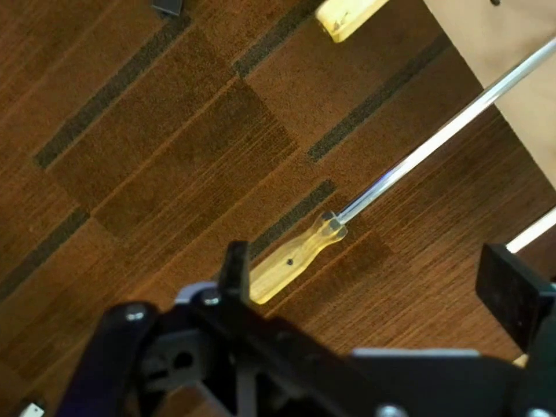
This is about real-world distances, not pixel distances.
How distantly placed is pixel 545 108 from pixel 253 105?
0.801 metres

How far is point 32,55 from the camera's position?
1.156 metres

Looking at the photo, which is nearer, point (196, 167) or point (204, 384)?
point (204, 384)

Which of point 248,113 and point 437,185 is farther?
point 437,185

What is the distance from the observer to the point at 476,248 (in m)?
1.373

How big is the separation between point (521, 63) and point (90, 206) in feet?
3.978

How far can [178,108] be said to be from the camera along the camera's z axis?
1210 mm

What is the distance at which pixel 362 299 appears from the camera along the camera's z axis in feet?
4.658

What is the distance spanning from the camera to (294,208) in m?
1.313

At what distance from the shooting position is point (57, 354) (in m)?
1.455

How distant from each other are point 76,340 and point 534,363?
159.5cm

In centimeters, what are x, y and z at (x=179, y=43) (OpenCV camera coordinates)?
(-26.7, -44.8, 115.5)

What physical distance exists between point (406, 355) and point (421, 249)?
4.429ft

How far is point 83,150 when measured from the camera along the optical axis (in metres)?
1.241

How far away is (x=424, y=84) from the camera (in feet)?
3.955

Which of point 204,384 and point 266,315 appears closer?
point 204,384

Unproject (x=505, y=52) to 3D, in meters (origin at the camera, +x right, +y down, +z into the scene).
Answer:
(0.286, -0.196, 0.533)

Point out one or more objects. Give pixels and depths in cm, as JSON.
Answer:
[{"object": "counter", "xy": [551, 110], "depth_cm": 54.0}]
